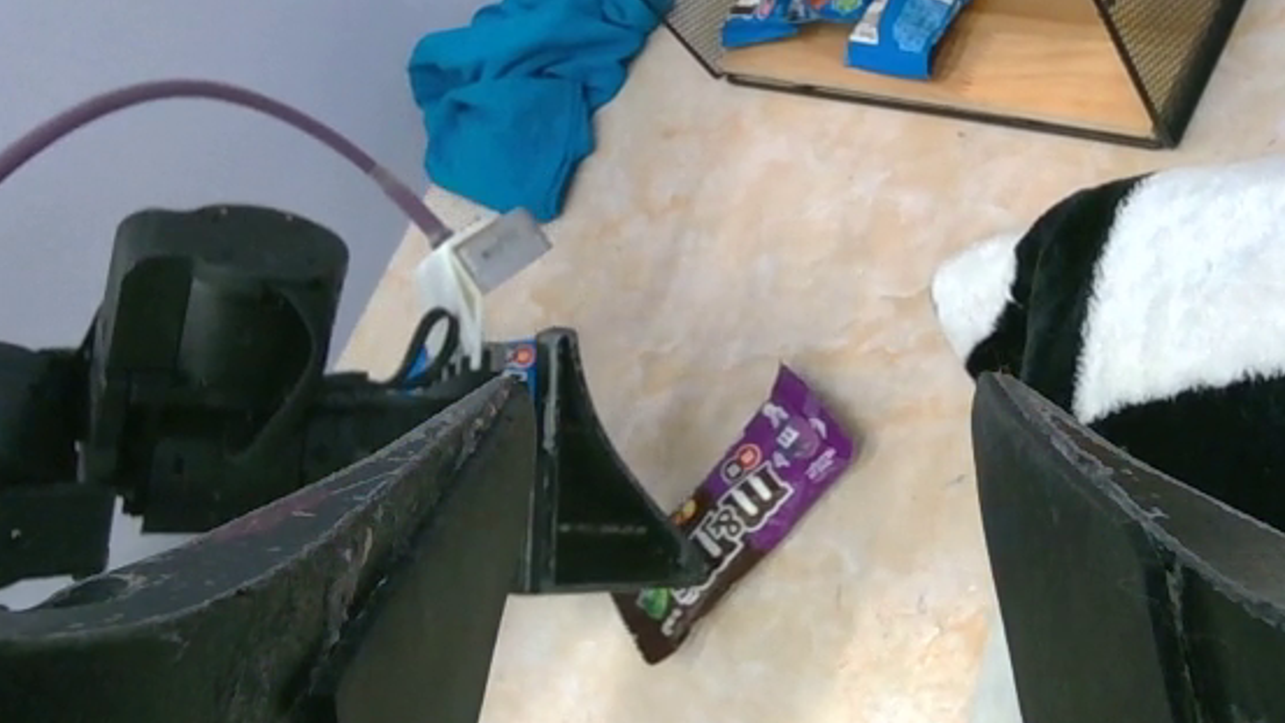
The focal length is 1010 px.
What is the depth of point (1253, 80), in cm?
42.8
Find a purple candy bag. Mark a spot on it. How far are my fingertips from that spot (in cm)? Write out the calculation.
Where the fingertips would meet: pixel (752, 396), depth ≈ 14.9 cm
Purple candy bag: pixel (788, 459), depth ≈ 45.0 cm
Forward = object depth − fingertip depth = 45.0 − 14.9 = 30.1 cm
Right of the fingertips ≈ 0.8 cm
Down from the fingertips ≈ 7.0 cm
Total distance = √(forward² + right² + down²) = √(30.1² + 0.8² + 7.0²) = 30.9 cm
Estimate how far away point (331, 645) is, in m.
0.079
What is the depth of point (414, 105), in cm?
81.8
